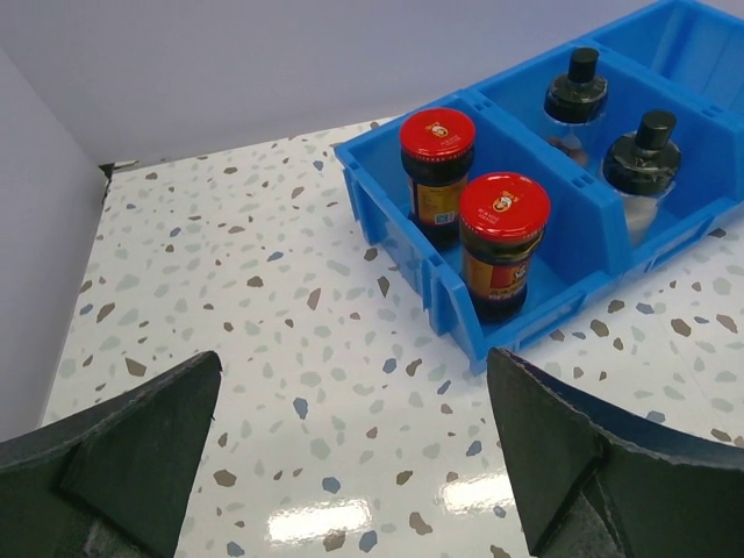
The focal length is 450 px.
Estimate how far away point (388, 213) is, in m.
0.382
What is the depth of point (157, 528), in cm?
10.4
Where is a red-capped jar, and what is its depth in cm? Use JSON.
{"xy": [505, 206], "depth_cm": 33.2}
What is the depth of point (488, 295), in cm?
39.0
